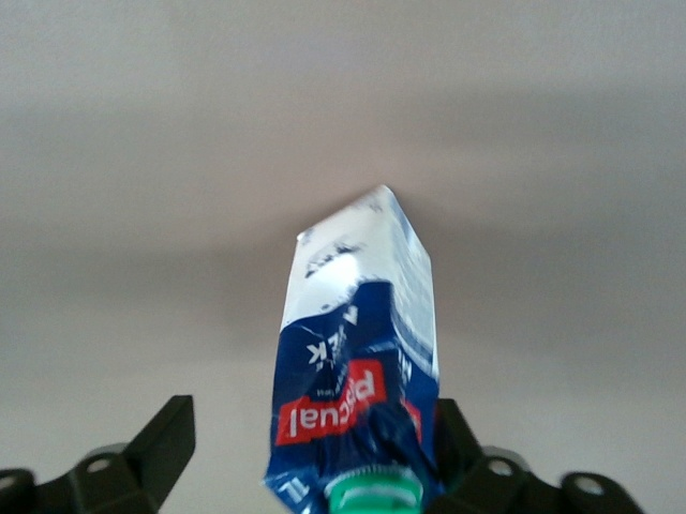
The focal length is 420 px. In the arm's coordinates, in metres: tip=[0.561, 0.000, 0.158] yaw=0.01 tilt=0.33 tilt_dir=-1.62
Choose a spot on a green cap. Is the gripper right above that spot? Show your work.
Green cap: at (368, 493)
Going straight down, the gripper lands at: (318, 409)
Error right in the image ~ 0.019 m
Error up in the image ~ 0.001 m
Image right, in the arm's axes = (cos(yaw), sin(yaw)) = (cos(0.01), sin(0.01)) = (1.000, 0.010)
Image up, in the arm's axes = (-sin(yaw), cos(yaw)) = (-0.010, 1.000)
Move = error right * image right + error up * image up = 0.019 * (1.000, 0.010) + 0.001 * (-0.010, 1.000) = (0.019, 0.001) m
Goal = tip + move = (0.561, 0.000) + (0.019, 0.001) = (0.580, 0.001) m
Distance to move = sqrt(0.019**2 + 0.001**2) = 0.019 m
Lined up (within 0.02 m)? 0.019 < 0.02, so yes
